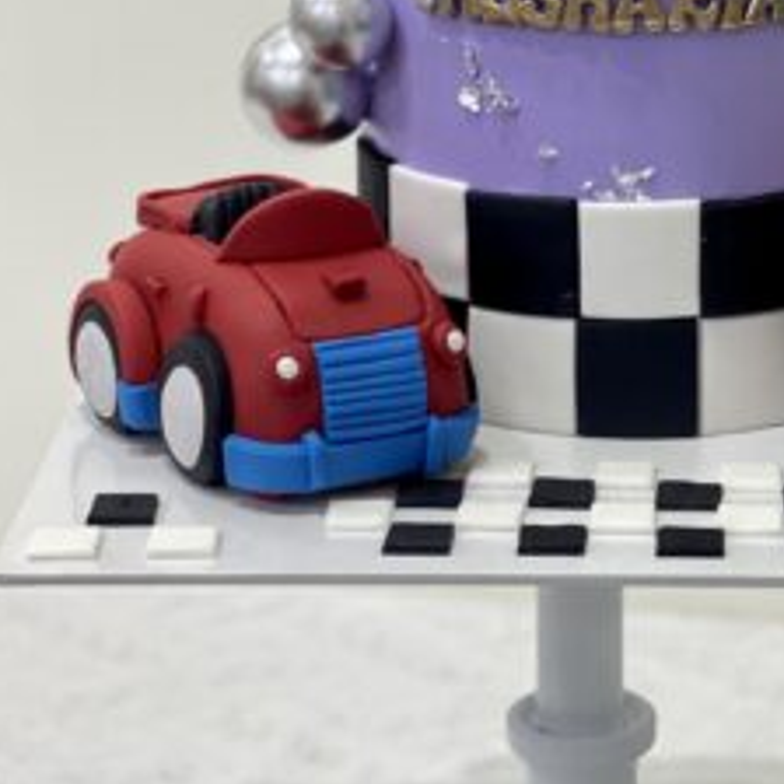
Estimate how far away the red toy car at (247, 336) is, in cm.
92.8
